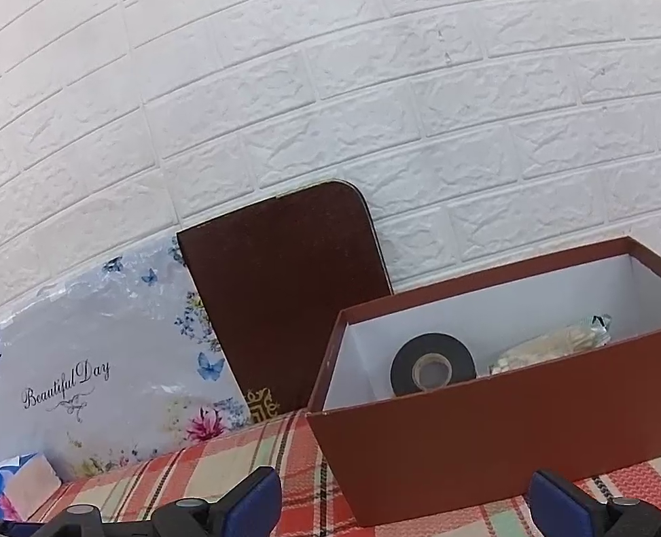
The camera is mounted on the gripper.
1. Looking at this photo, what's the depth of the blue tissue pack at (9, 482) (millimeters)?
487 millimeters
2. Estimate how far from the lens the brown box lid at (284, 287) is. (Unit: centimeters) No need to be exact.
53 centimeters
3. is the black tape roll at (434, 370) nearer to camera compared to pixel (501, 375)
No
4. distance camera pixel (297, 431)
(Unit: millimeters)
493 millimeters
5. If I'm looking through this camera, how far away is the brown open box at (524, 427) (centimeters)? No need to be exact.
27 centimeters
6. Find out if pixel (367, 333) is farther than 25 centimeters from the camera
Yes
